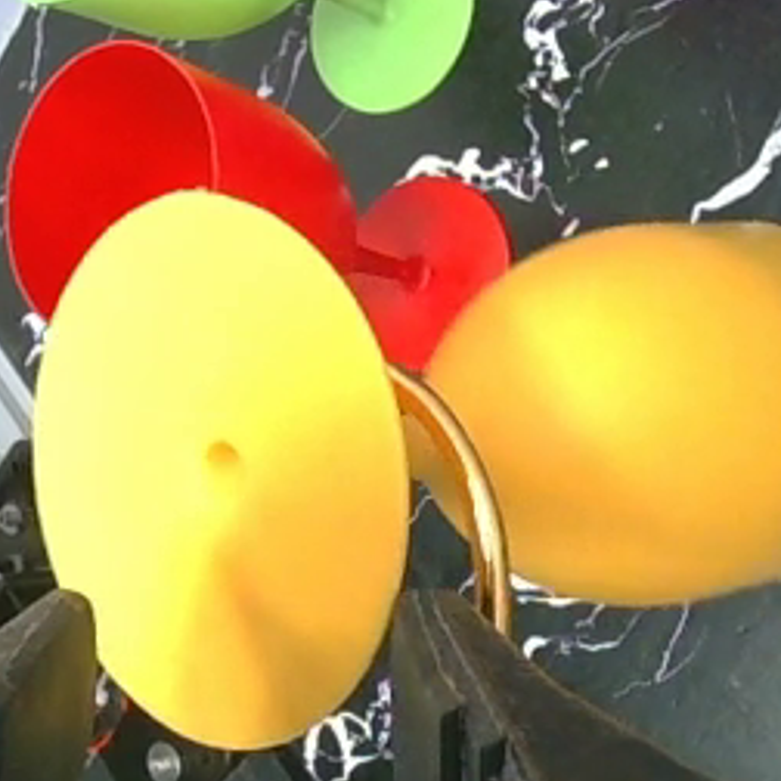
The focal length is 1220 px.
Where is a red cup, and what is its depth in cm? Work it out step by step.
Pixel: (131, 122)
Opposite edges: (8, 189), (317, 141)
Apparent size = sqrt((317 - 8)^2 + (189 - 141)^2) = 313 px
Actual size: about 9.3 cm
Depth = focal length * actual size / apparent size = 1220 * 9.3 / 313 = 36.2 cm
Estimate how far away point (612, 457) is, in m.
0.219
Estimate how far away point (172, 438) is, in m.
0.169
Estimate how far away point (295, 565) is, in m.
0.158
